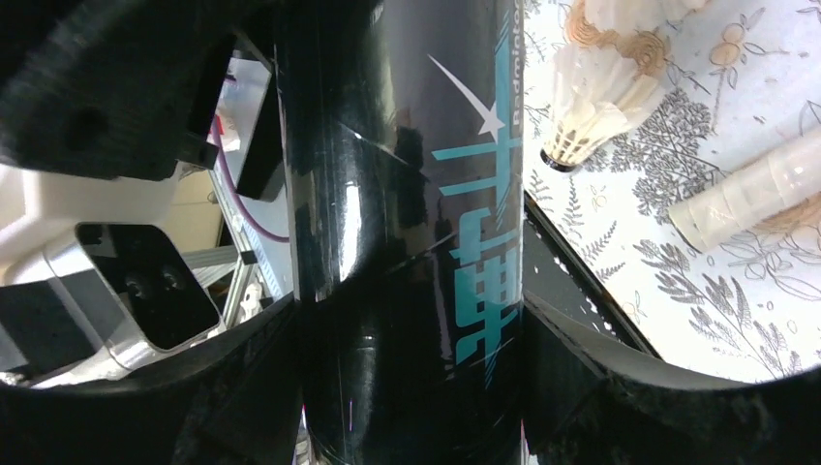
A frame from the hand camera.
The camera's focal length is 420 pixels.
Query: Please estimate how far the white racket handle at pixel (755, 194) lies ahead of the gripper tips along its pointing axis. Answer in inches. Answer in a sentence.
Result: To be level with the white racket handle at pixel (755, 194), the gripper must still advance 2.4 in.
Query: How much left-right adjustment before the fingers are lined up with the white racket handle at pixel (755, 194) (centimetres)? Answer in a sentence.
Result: The off-center distance of the white racket handle at pixel (755, 194) from the gripper centerline is 16.4 cm to the right.
